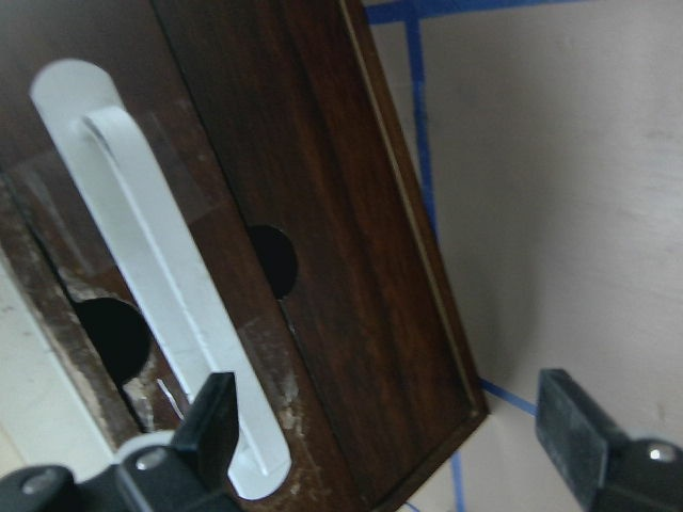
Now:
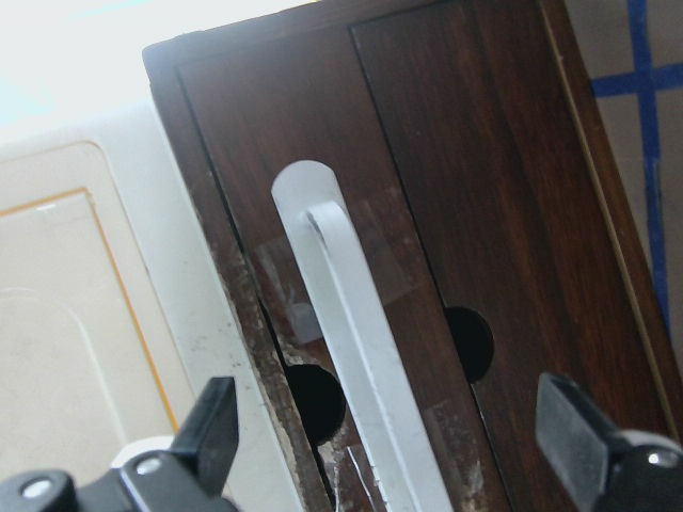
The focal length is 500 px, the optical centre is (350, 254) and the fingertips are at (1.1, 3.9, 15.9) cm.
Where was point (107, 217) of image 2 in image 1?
out of view
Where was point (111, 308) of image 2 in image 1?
out of view
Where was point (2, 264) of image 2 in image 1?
out of view
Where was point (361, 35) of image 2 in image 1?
out of view
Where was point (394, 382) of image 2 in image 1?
[204, 298]
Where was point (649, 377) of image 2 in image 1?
[425, 278]
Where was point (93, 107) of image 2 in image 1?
out of view
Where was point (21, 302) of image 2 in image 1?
out of view
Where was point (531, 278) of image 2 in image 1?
[326, 195]
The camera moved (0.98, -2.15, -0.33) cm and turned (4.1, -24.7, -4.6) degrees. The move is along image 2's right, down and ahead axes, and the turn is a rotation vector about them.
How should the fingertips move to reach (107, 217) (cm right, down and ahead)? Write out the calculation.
In image 1: out of view, so can't triangulate
Estimated depth: about 21.6 cm
Right of the camera = (x - centre x) * depth / focal length = (107 - 350) * 21.6 / 500 = -10.5 cm
Down from the camera = (y - centre y) * depth / focal length = (217 - 254) * 21.6 / 500 = -1.6 cm
Offset = (right, down, depth) - fingertips = (-10.5, -1.6, 21.6) - (1.1, 3.9, 15.9) = (-11.6, -5.5, 5.7) cm
If I closed now, would that point be between the fingertips? no
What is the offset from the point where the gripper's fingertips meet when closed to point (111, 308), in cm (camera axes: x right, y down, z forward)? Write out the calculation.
In image 1: out of view, so can't triangulate
Estimated depth: about 21.6 cm
Right of the camera = (x - centre x) * depth / focal length = (111 - 350) * 21.6 / 500 = -10.3 cm
Down from the camera = (y - centre y) * depth / focal length = (308 - 254) * 21.6 / 500 = 2.3 cm
Offset = (right, down, depth) - fingertips = (-10.3, 2.3, 21.6) - (1.1, 3.9, 15.9) = (-11.4, -1.6, 5.7) cm
If I closed now, would that point be between the fingertips? no
